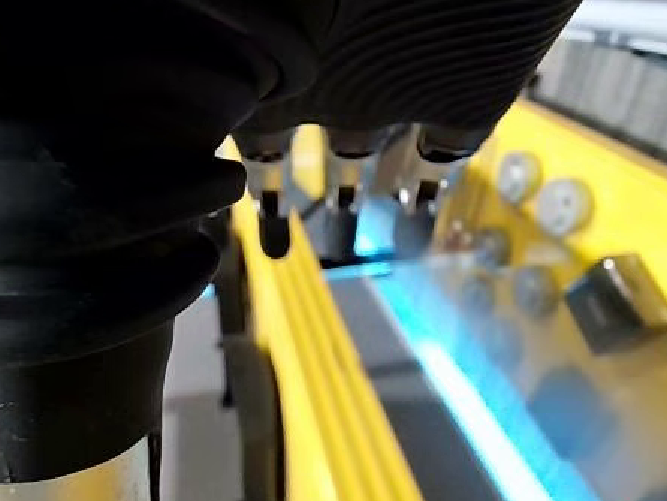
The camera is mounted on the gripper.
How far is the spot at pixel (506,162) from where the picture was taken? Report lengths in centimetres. Around 78.6 cm.
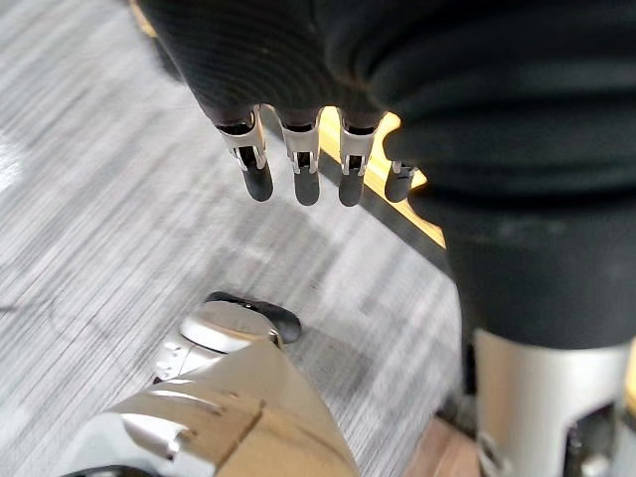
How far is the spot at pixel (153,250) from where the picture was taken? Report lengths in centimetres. Around 53.2 cm.
